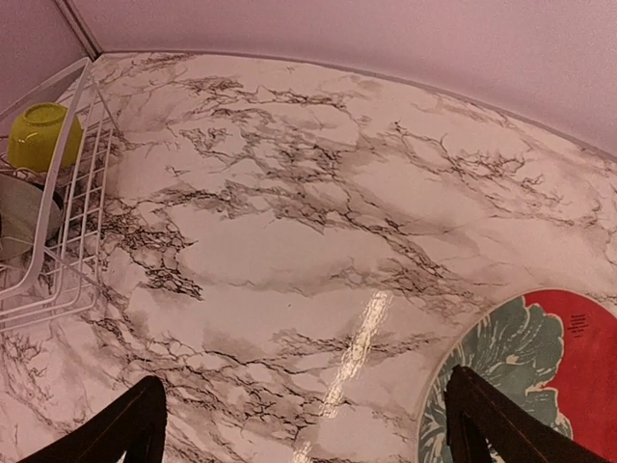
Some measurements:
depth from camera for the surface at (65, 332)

11.0in

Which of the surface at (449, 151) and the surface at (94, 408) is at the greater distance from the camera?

the surface at (449, 151)

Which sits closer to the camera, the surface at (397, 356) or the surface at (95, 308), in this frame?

the surface at (397, 356)

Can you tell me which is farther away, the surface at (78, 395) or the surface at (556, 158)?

the surface at (556, 158)

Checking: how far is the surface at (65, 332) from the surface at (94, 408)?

3.6in

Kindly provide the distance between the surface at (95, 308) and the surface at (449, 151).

15.5in

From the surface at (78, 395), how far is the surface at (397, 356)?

11.7in

